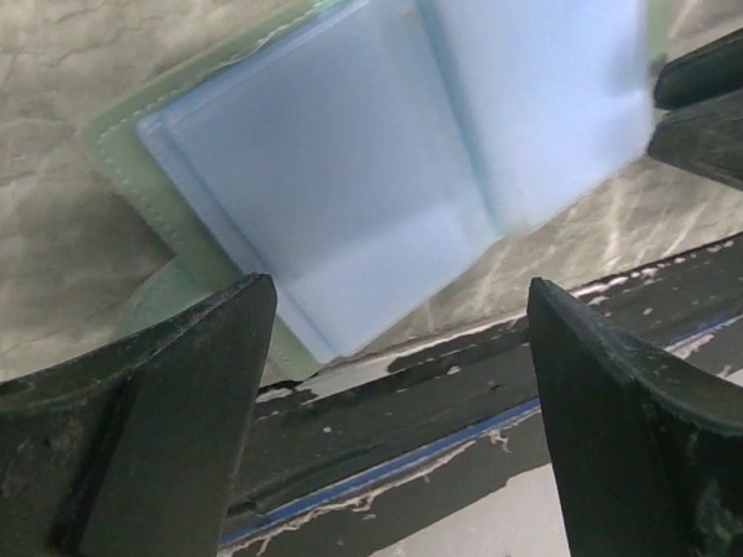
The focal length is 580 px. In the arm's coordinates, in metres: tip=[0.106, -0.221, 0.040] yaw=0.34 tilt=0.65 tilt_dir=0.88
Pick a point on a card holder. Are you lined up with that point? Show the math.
Card holder: at (434, 115)
Spot straight below the gripper: (382, 249)
Error right in the image ≈ 0.017 m
Error up in the image ≈ 0.037 m
Image right, in the arm's axes = (cos(yaw), sin(yaw)) = (cos(0.34), sin(0.34)) = (0.943, 0.333)
Image up, in the arm's axes = (-sin(yaw), cos(yaw)) = (-0.333, 0.943)
Move = error right × image right + error up × image up = 0.017 × (0.943, 0.333) + 0.037 × (-0.333, 0.943) = (0.004, 0.041) m
Target = tip + move = (0.106, -0.221) + (0.004, 0.041) = (0.110, -0.180) m
Length of the move = √(0.004² + 0.041²) = 0.041 m
Lined up (within 0.02 m)? 0.041 ≥ 0.02, so no
